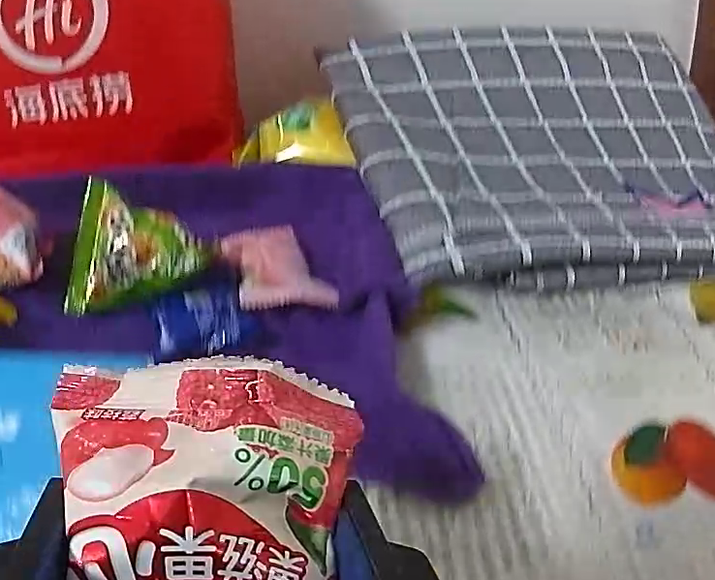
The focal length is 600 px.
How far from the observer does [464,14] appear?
47.9 centimetres

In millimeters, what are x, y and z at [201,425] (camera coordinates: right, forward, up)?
(-28, 104, -25)

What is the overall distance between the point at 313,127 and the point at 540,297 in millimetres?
193

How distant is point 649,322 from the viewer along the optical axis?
1.121ft

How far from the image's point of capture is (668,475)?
0.812 ft

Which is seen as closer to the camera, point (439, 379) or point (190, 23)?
point (439, 379)

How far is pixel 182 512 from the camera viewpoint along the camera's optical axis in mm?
91

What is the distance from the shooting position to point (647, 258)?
35.5 cm

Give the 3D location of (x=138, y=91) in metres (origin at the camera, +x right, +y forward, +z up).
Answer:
(-0.139, 0.363, 0.135)

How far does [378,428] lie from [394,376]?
0.073 feet

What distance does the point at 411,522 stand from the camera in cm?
22.4

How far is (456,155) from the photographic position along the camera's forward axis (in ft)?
1.281

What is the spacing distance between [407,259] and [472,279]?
0.049 m

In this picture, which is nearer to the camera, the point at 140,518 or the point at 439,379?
the point at 140,518

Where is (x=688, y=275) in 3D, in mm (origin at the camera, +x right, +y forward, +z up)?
(238, 378, 15)

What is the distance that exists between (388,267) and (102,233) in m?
0.149

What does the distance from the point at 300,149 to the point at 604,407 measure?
254 mm

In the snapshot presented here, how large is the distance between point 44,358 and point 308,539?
0.497ft

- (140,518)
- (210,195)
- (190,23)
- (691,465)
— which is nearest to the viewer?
(140,518)

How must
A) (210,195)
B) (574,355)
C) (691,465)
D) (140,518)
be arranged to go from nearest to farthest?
(140,518) < (691,465) < (574,355) < (210,195)

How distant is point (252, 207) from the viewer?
0.388m

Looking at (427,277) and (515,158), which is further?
(515,158)

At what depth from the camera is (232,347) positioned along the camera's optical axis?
10.74 inches
